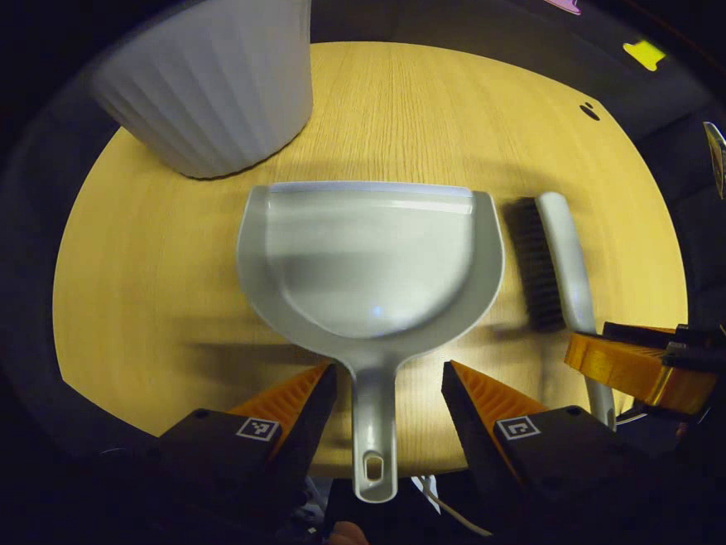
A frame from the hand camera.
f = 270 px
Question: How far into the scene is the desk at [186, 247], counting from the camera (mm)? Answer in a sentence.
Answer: The desk at [186, 247] sits 173 millimeters from the camera.

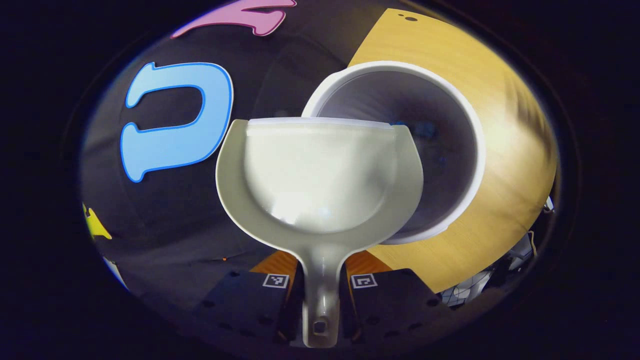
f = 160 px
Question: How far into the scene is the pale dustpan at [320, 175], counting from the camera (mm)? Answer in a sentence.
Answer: The pale dustpan at [320, 175] sits 145 millimeters from the camera.

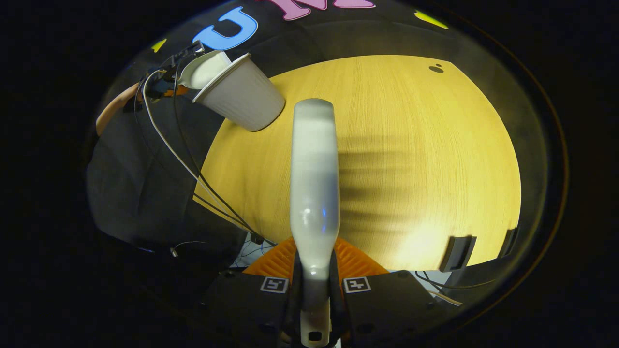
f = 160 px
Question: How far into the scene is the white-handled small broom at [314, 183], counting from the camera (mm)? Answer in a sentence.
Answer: The white-handled small broom at [314, 183] sits 98 millimeters from the camera.

